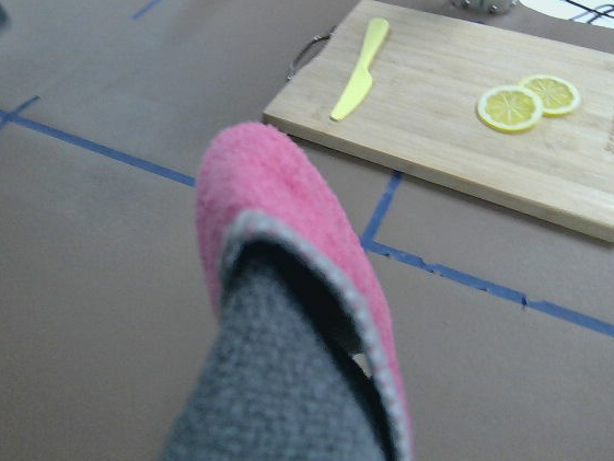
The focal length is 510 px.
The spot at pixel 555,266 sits 15.2 inches from the camera.
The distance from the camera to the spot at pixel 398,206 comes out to 16.9 inches.
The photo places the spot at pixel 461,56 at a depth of 20.8 inches.
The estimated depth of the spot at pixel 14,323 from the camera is 14.9 inches.
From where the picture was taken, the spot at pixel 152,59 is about 22.7 inches away.
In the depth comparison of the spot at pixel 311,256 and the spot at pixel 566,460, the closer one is the spot at pixel 311,256.
